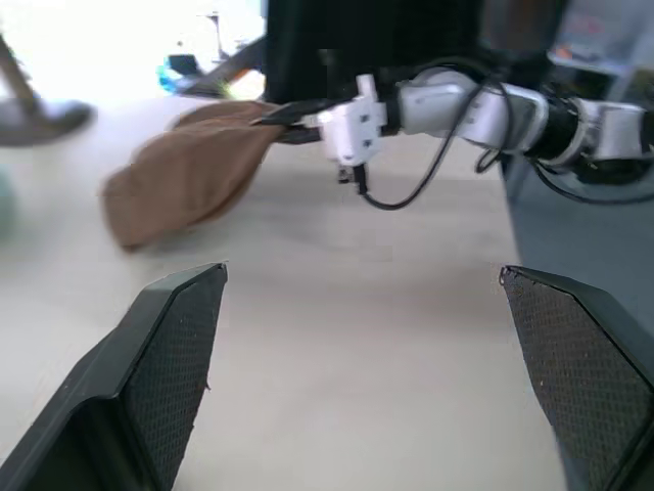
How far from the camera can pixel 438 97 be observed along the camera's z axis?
13.92 inches

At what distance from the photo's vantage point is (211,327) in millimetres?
92

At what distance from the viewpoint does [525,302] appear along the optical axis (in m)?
0.093

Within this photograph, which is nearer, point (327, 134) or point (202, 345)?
point (202, 345)

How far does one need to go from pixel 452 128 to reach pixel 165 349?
35.8cm

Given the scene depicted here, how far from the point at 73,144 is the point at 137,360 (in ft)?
2.080

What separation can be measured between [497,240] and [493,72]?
7.59 inches

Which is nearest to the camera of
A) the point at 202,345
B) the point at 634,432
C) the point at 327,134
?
the point at 634,432

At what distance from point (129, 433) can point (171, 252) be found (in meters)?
0.400

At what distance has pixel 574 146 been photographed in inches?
15.19

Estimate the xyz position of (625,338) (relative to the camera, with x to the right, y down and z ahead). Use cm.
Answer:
(5.0, 1.5, 6.6)

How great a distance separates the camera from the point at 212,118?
44.1 centimetres

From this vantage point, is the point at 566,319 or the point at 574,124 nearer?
the point at 566,319

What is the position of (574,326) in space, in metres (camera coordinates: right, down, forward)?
(0.047, 0.015, 0.075)

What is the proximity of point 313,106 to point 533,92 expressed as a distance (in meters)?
0.207

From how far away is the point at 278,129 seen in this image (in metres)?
0.395

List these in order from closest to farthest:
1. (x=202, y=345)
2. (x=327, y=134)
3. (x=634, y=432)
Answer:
(x=634, y=432)
(x=202, y=345)
(x=327, y=134)

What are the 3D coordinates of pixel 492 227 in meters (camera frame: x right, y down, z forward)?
(0.199, -0.024, 0.478)

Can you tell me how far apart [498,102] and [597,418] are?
0.346 meters

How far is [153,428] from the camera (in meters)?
0.065

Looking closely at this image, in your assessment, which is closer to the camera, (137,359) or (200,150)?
(137,359)

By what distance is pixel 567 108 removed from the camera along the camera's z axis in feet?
1.243

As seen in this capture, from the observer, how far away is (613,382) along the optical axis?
0.212ft
